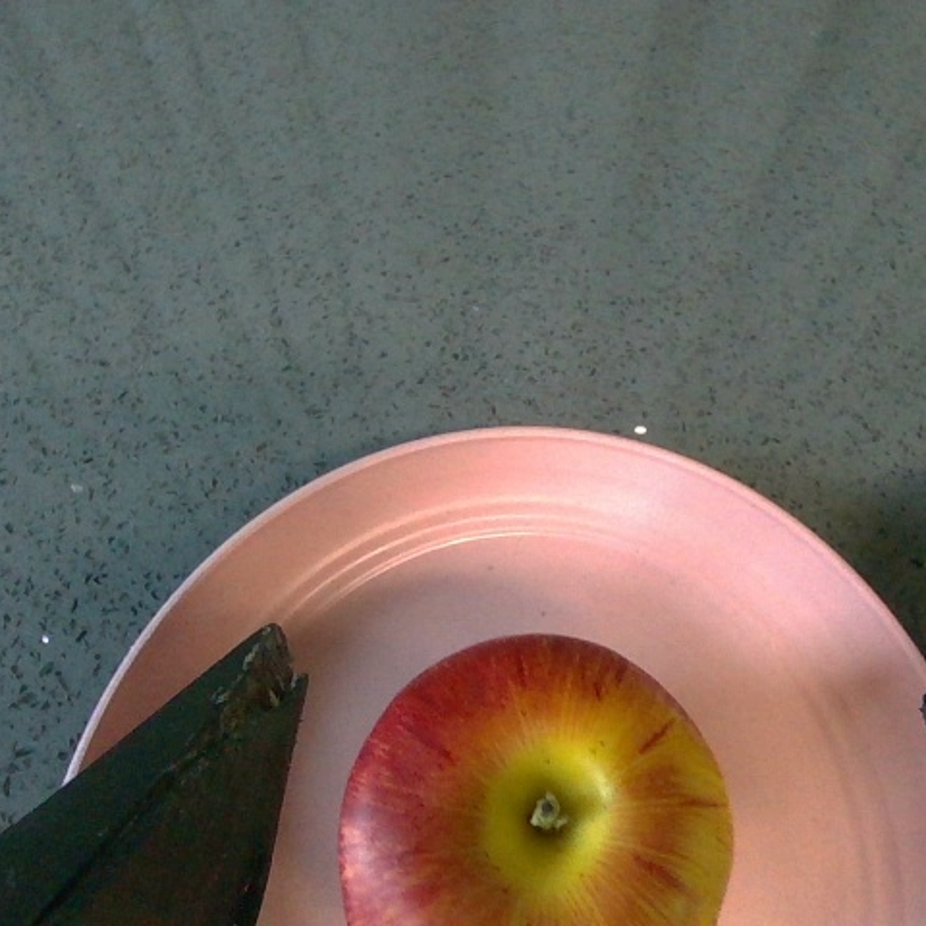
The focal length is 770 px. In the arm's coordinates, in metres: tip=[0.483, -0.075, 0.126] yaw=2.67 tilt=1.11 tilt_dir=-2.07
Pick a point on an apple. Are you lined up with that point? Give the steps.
Apple: pixel (537, 799)
Going straight down, the gripper lands at: (565, 710)
Error right in the picture ≈ -0.004 m
Error up in the picture ≈ -0.014 m
Picture right, in the arm's axes = (cos(yaw), sin(yaw)) = (cos(2.67), sin(2.67)) = (-0.891, 0.454)
Picture up, in the arm's axes = (-sin(yaw), cos(yaw)) = (-0.454, -0.891)
Move = error right · picture right + error up · picture up = -0.004 · (-0.891, 0.454) + (-0.014) · (-0.454, -0.891) = (0.010, 0.011) m
Target = tip + move = (0.483, -0.075) + (0.010, 0.011) = (0.493, -0.064) m
Length of the move = √(0.010² + 0.011²) = 0.015 m
Lined up (within 0.02 m)? 0.015 < 0.02, so yes
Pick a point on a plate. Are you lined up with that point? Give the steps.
Plate: pixel (726, 560)
Going straight down, the gripper lands at: (565, 710)
Error right in the picture ≈ 0.051 m
Error up in the picture ≈ 0.056 m
Picture right, in the arm's axes = (cos(yaw), sin(yaw)) = (cos(2.67), sin(2.67)) = (-0.891, 0.454)
Picture up, in the arm's axes = (-sin(yaw), cos(yaw)) = (-0.454, -0.891)
Move = error right · picture right + error up · picture up = 0.051 · (-0.891, 0.454) + 0.056 · (-0.454, -0.891) = (-0.071, -0.027) m
Target = tip + move = (0.483, -0.075) + (-0.071, -0.027) = (0.412, -0.102) m
Length of the move = √((-0.071)² + (-0.027)²) = 0.076 m
Lined up (within 0.02 m)? 0.076 ≥ 0.02, so no
